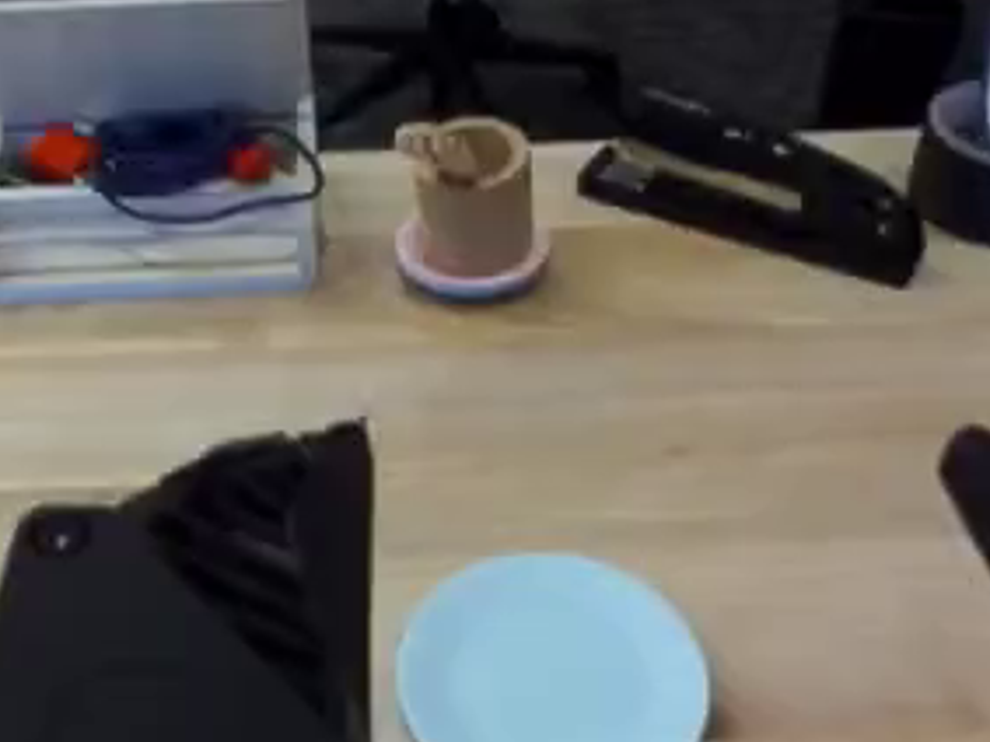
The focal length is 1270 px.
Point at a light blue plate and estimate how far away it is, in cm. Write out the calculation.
Pixel: (547, 649)
Edge pixels: (397, 680), (708, 680)
Apparent size = 708 - 397 = 311 px
Real size ≈ 11.5 cm
Depth = focal length × real size / apparent size = 1270 × 11.5 / 311 = 47.0 cm
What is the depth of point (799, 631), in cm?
49.5
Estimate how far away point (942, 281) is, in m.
0.654
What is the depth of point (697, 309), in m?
0.644
